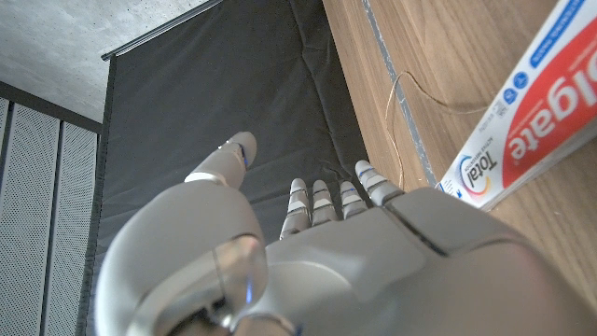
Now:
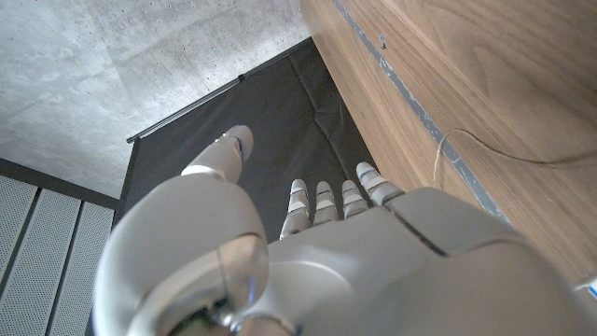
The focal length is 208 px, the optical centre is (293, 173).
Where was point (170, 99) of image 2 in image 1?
[146, 12]
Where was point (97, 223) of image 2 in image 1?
[81, 147]
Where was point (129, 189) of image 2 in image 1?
[111, 115]
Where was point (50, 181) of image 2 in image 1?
[21, 96]
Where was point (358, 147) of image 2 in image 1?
[340, 87]
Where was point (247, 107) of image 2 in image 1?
[233, 33]
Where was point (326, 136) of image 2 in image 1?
[311, 73]
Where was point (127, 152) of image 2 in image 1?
[103, 71]
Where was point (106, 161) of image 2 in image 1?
[81, 78]
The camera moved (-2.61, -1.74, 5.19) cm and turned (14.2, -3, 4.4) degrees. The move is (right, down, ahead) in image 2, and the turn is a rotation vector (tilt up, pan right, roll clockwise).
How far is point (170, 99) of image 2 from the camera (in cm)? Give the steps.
Same point in image 1: (146, 12)
Lens distortion: small, but non-square pixels can throw off triangulation
Depth: about 98.4 cm
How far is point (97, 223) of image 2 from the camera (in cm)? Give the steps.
Same point in image 1: (81, 147)
Lens distortion: small
Corrected for the turn = (81, 147) rotated by (-14.2, 3, -4.4) degrees = (101, 214)
Shift in y = 214 - 223 = -9 px, too small to triangulate
Depth: about 122.9 cm
